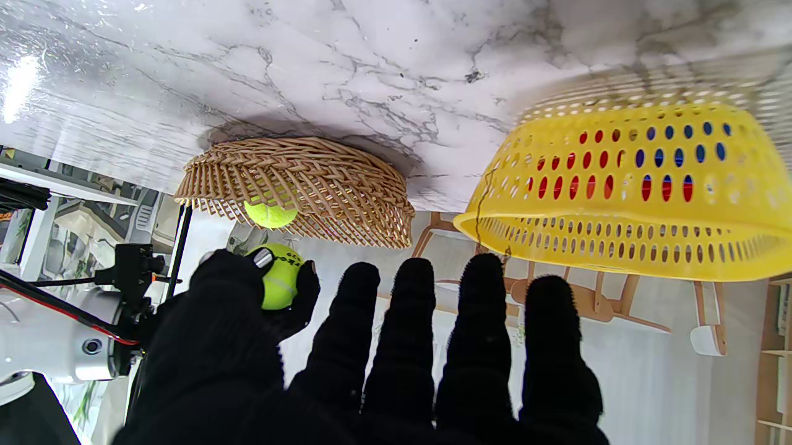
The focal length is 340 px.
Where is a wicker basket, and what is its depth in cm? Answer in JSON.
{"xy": [325, 180], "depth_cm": 28.2}
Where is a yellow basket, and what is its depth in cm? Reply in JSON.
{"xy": [631, 190], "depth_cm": 14.2}
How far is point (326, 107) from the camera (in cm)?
24.6
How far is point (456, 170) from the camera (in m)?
0.319
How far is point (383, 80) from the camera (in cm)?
19.8
